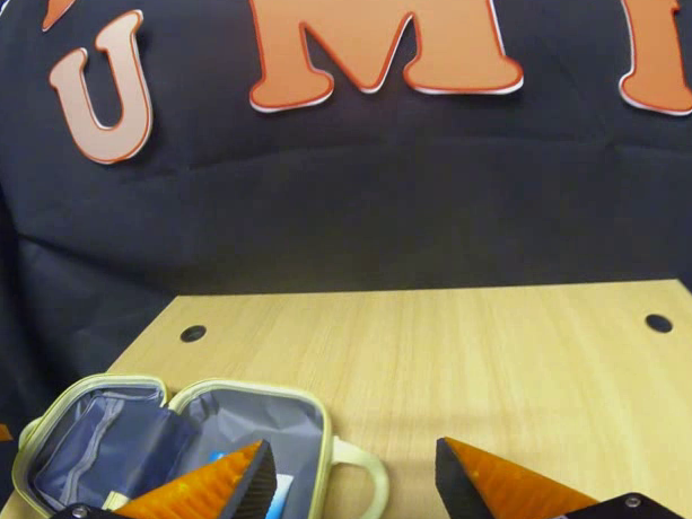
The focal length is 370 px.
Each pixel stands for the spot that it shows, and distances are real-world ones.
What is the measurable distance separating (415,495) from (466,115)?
51.7 centimetres

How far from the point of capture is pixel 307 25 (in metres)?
0.38

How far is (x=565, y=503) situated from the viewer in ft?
0.23

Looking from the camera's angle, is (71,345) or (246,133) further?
(71,345)

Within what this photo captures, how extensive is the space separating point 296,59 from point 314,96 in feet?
0.22

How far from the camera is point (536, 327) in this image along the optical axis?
49.9 cm

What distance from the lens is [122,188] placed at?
0.57 m

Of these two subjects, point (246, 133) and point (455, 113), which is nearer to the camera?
point (455, 113)

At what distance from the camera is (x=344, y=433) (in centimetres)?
39.0

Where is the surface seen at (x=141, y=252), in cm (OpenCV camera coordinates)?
(-42.0, -2.6, 66.0)

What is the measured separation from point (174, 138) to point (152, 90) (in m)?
0.10

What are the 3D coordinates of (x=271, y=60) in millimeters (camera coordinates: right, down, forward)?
(-100, -310, 415)

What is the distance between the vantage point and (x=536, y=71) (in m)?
0.36

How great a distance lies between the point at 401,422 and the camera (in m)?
0.39

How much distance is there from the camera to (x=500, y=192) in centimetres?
48.2

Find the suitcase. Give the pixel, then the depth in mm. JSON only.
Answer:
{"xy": [174, 439], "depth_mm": 336}

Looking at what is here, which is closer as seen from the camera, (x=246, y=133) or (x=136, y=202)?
(x=246, y=133)

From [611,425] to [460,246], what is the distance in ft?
1.25
